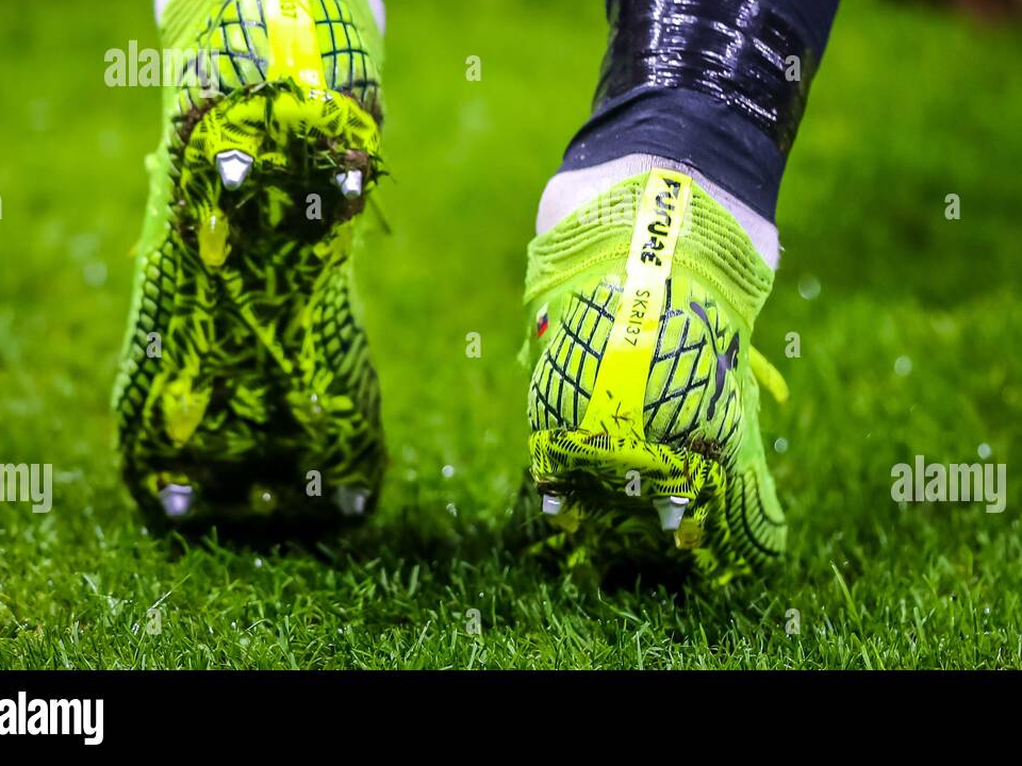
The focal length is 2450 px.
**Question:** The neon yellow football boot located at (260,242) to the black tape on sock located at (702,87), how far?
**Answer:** I get 177 mm.

